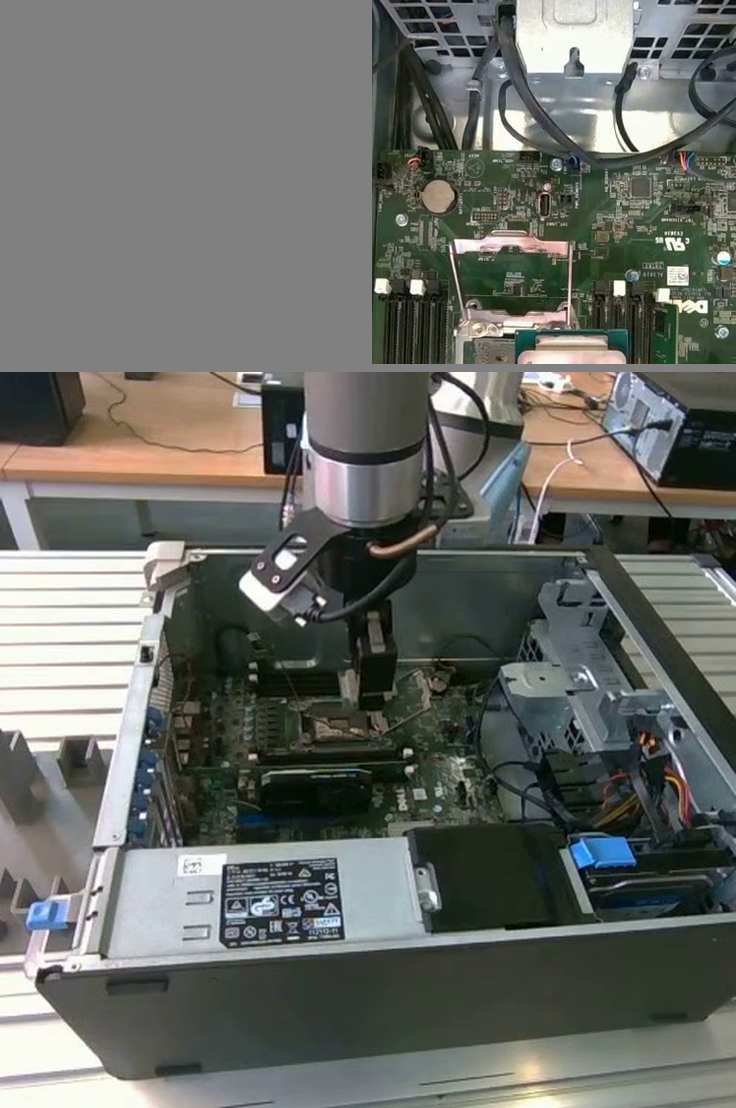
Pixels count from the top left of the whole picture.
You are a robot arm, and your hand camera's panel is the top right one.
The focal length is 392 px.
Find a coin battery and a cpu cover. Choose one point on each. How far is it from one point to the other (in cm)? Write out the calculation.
Coin battery: at (439, 195), depth ≈ 23.4 cm
Cpu cover: at (514, 243), depth ≈ 23.6 cm
Gap across the image ≈ 5.3 cm
Depth gap = 23.6 - 23.4 = 0.2 cm
Distance = sqrt(gap across the image^2 + depth gap^2) = sqrt(5.3^2 + 0.2^2) = 5.3 cm
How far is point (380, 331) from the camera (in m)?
0.23
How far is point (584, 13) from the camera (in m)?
0.16
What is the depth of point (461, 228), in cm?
23.9
